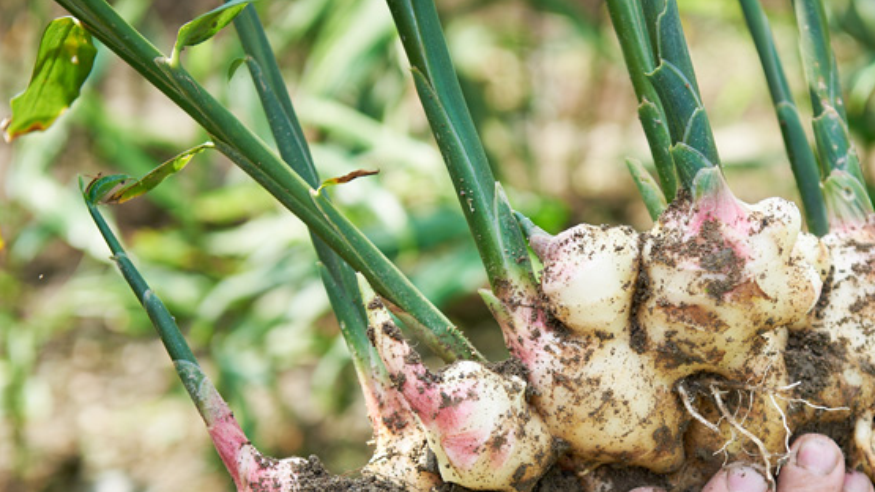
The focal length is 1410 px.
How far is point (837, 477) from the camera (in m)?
0.420
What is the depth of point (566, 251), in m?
0.386
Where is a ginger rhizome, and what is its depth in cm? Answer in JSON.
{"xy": [667, 383], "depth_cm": 40.9}
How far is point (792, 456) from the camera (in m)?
0.422
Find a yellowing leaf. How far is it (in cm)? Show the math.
Pixel: (52, 78)
Edges: (14, 139), (81, 24)
Size in the image = √((81 − 14)² + (139 − 24)²) = 133 px
Actual size ≈ 3.4 cm
Depth = focal length × actual size / size in the image = 1410 × 3.4 / 133 = 36.0 cm
